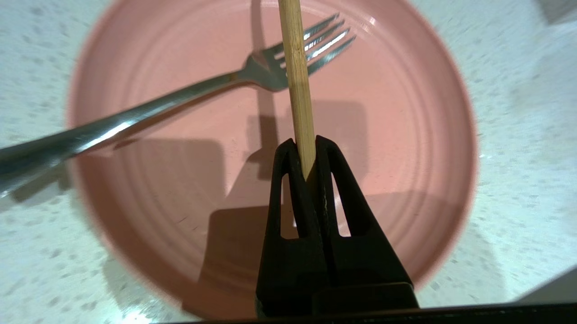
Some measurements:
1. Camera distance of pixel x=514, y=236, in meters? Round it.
Approximately 0.18 m.
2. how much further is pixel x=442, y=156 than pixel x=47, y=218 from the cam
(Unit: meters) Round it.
Approximately 0.03 m.
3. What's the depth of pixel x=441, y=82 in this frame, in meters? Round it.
Approximately 0.17 m.
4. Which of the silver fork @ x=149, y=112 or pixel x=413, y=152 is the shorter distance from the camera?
The silver fork @ x=149, y=112.
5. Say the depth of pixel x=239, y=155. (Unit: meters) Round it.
Approximately 0.15 m.
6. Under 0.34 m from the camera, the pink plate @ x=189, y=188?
Yes.
